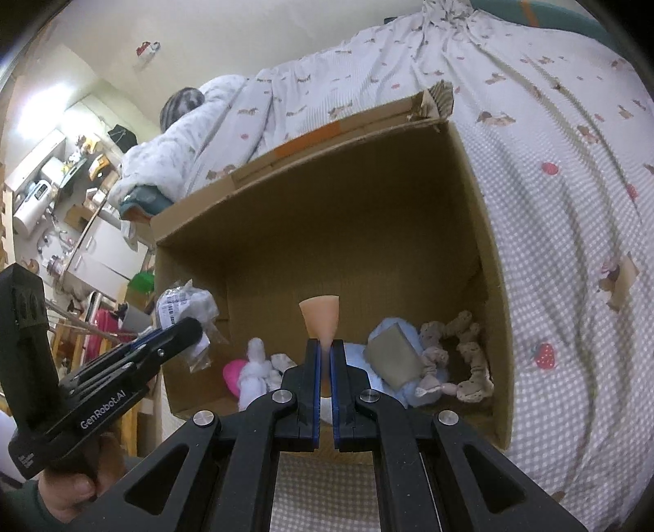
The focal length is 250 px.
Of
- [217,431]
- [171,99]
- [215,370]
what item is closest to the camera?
[217,431]

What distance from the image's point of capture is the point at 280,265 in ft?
0.895

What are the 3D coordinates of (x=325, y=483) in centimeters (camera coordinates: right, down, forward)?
(0.0, 18.2, 17.7)

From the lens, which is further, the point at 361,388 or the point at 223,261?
the point at 223,261

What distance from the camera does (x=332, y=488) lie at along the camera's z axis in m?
0.172

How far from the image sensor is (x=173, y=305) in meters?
0.158

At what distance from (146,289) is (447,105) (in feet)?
7.674

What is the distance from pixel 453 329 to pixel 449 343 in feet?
0.047

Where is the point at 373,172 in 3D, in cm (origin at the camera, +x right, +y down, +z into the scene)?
(3.4, -7.7, 16.1)

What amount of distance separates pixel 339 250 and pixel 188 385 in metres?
0.216

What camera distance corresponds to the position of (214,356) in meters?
0.270

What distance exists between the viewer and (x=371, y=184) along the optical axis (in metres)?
0.178

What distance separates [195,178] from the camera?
0.547 meters

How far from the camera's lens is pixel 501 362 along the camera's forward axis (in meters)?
0.102

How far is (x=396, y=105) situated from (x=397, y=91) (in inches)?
10.56

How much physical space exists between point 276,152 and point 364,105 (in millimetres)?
269

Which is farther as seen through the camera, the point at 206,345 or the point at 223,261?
the point at 223,261

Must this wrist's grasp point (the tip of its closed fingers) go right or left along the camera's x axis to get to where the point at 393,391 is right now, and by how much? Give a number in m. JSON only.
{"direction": "right", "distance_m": 0.046}

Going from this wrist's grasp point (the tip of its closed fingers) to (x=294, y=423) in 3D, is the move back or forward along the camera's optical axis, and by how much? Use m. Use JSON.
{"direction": "back", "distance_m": 0.061}

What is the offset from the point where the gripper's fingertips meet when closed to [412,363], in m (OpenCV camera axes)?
(0.059, 0.019, 0.031)

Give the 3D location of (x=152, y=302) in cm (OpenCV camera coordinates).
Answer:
(-144.3, 15.8, 173.8)

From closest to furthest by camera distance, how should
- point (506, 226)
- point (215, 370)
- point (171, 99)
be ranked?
point (506, 226), point (215, 370), point (171, 99)

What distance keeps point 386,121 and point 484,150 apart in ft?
0.421

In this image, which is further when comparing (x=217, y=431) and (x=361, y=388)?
(x=361, y=388)

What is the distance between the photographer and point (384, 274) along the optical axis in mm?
220

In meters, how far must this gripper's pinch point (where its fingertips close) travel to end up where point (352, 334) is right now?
0.101

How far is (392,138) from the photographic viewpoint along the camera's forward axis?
0.409ft
